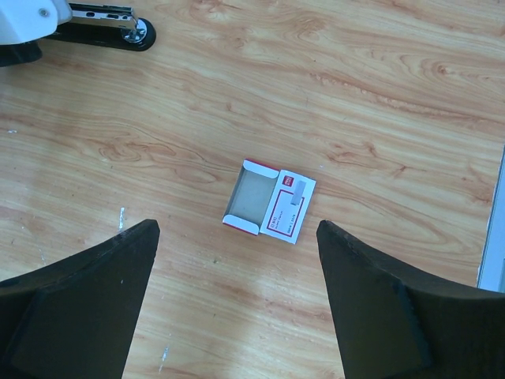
(1) How far sideways must you move the gripper to be aligned with the box near (270, 207)? Reply in plain English.
Solution: Seen from the wrist camera, the box near (270, 207) is offset from the fingertips by 27 millimetres to the right.
(2) How far does the hand have to reach forward to get level with the box near (270, 207)? Reply in plain English.
Solution: Along where the gripper points, the separation between its tips and the box near (270, 207) is 106 millimetres.
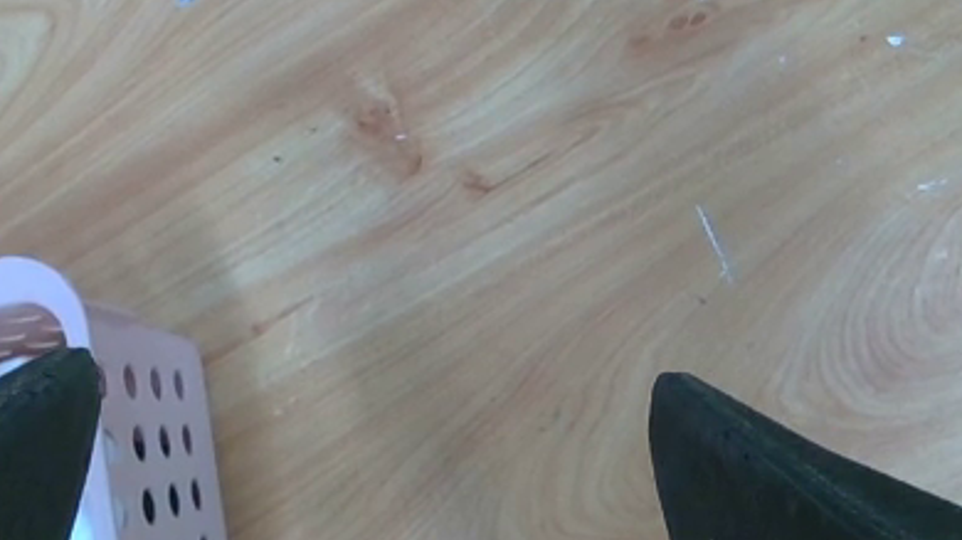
(3) How far sideways must you move the gripper to be aligned with the pink perforated plastic basket near (164, 504)? Reply in plain English.
Solution: Seen from the wrist camera, the pink perforated plastic basket near (164, 504) is offset from the fingertips by 51 millimetres to the left.
(4) How far does the hand have to reach forward to get level with the pink perforated plastic basket near (164, 504)? Reply in plain English.
Solution: Along where the gripper points, the separation between its tips and the pink perforated plastic basket near (164, 504) is 23 millimetres.
